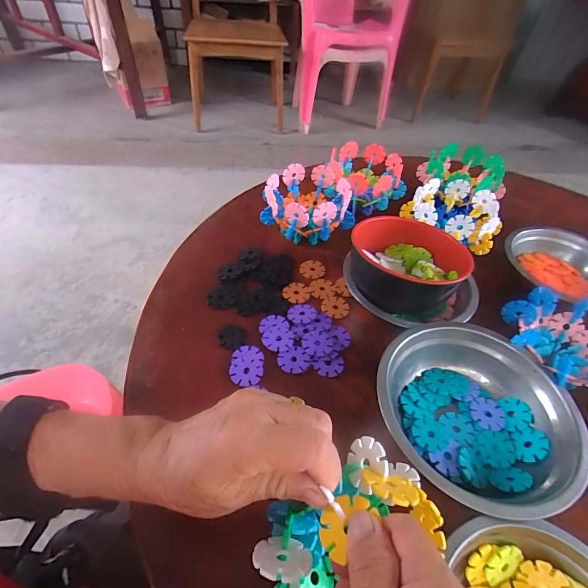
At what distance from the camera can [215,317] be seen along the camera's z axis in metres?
0.400

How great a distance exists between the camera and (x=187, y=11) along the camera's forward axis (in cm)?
202.1

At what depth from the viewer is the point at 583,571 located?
23.8cm

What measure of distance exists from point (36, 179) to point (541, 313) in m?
1.675

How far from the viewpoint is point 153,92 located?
1.829 m

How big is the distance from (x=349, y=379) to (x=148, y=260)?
977 mm

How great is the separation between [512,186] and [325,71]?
1835 mm

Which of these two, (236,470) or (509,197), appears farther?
(509,197)

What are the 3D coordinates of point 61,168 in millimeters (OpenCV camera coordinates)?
(-949, -513, 1472)

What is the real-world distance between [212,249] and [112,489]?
1.052 ft

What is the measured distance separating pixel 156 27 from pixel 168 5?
17.6cm

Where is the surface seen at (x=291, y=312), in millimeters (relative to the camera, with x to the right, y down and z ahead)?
(-3, 21, 408)

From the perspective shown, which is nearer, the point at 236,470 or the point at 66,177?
the point at 236,470

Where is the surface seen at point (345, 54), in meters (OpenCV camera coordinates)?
(0.226, -1.049, 1.580)

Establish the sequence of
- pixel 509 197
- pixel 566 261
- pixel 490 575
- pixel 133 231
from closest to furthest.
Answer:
pixel 490 575 < pixel 566 261 < pixel 509 197 < pixel 133 231

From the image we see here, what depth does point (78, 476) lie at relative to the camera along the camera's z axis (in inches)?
8.12

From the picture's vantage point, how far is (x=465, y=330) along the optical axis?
13.92 inches

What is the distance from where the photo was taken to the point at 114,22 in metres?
1.628

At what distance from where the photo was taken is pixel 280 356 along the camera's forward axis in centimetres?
36.9

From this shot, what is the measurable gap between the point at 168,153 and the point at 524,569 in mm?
1744

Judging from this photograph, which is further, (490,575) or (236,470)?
(490,575)

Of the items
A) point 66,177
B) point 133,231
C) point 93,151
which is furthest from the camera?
point 93,151

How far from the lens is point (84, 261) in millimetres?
1186
